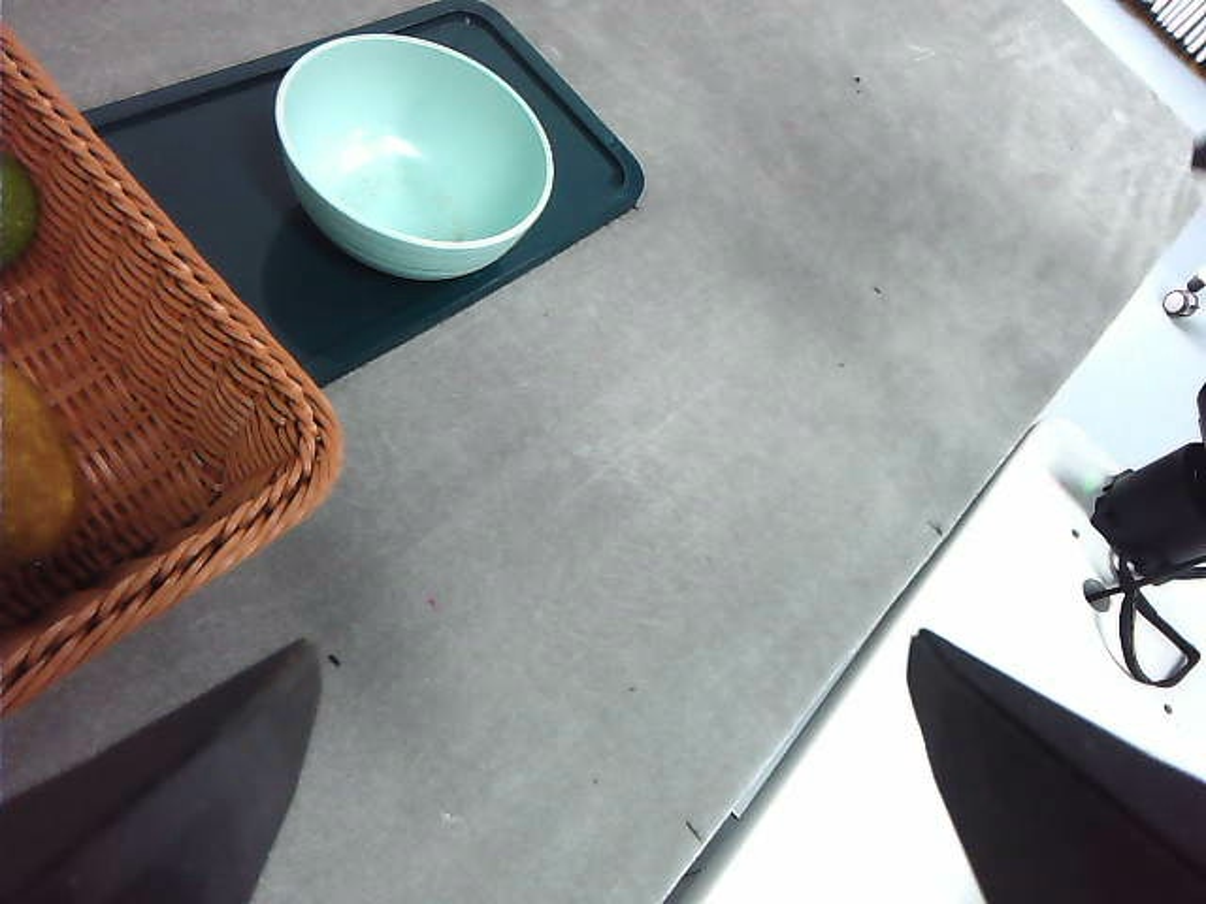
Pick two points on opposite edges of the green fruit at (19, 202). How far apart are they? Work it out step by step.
Real size ≈ 3.5 cm
Opposite edges: (19, 162), (19, 255)
Size in pixels = 255 - 162 = 93 px
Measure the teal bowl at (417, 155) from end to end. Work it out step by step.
Real size ≈ 12.0 cm
Opposite edges: (309, 52), (507, 249)
Size in pixels = √((507 - 309)² + (249 - 52)²) = 279 px
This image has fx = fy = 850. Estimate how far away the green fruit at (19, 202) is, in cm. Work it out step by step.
Distance = focal length · real size / size in pixels = 850 · 3.5 / 93 = 32.0 cm
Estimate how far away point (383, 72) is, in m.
0.407
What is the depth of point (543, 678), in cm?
35.3
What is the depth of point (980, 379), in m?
0.542
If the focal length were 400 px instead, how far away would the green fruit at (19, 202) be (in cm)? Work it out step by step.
Distance = focal length · real size / size in pixels = 400 · 3.5 / 93 = 15.1 cm
